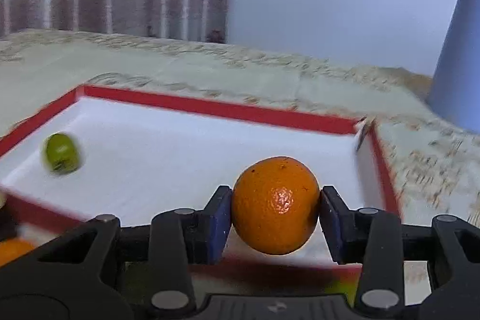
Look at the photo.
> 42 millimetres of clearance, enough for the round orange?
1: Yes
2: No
1: Yes
